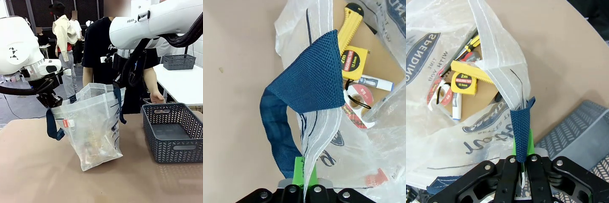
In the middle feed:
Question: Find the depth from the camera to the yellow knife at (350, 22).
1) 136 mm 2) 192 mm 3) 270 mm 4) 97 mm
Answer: 3

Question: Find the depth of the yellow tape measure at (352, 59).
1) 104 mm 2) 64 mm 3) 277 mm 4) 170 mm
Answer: 3

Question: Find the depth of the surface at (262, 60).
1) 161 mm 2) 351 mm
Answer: 2

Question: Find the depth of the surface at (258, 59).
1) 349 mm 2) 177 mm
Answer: 1

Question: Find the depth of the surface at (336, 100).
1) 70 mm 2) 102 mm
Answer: 2

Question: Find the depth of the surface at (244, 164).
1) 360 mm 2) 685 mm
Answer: 1

